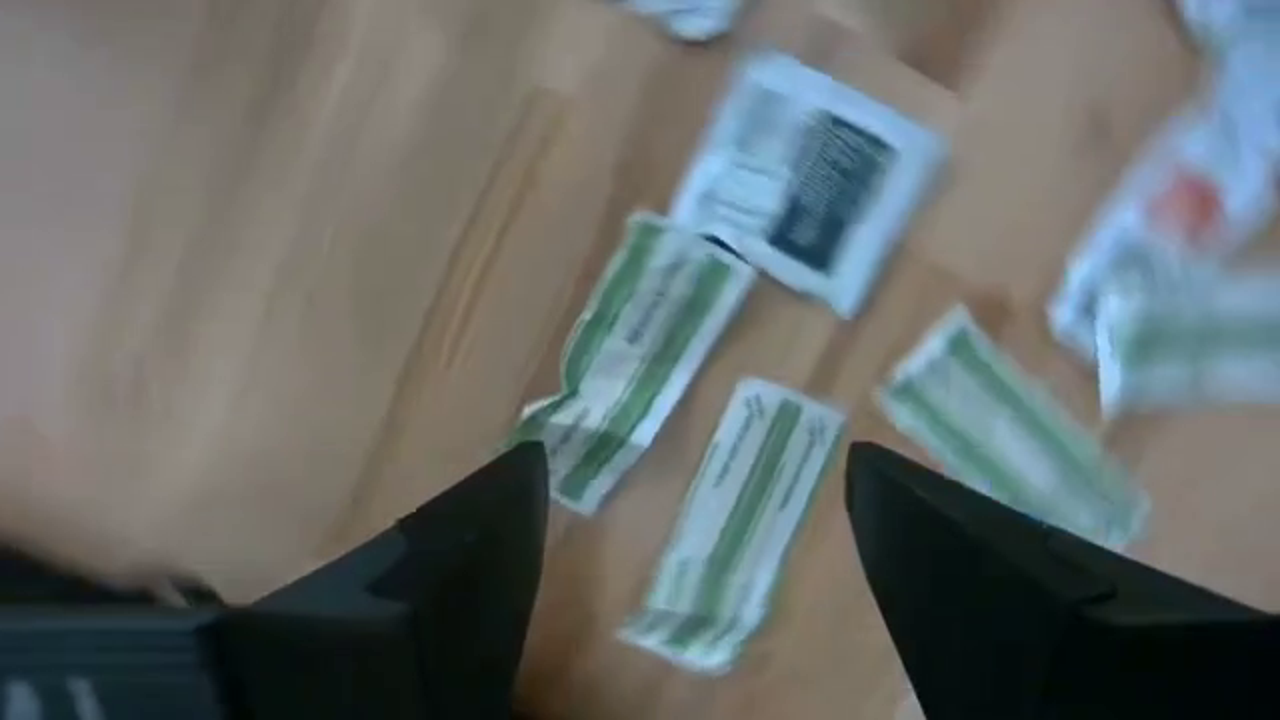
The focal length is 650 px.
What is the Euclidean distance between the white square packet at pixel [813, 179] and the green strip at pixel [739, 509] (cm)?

approx. 9.1 centimetres

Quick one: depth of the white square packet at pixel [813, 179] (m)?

approx. 0.166 metres

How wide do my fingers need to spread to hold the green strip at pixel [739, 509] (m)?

approx. 0.033 metres

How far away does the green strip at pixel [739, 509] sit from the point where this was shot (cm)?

approx. 18.0 centimetres

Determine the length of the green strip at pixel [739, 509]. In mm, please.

approx. 85 millimetres

